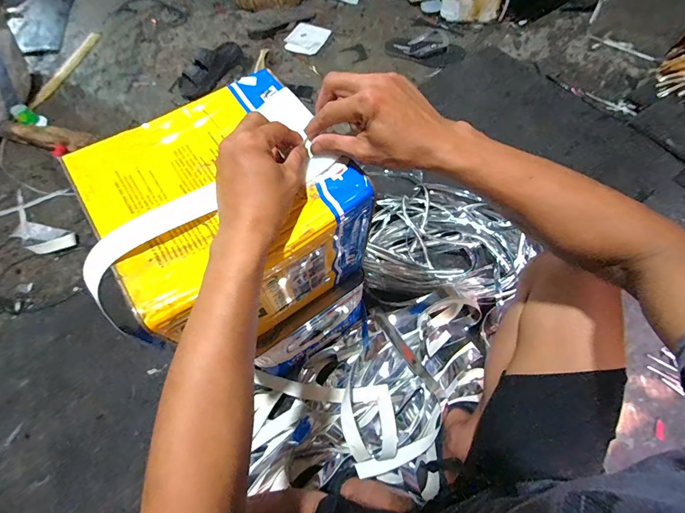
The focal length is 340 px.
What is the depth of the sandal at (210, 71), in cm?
115.9
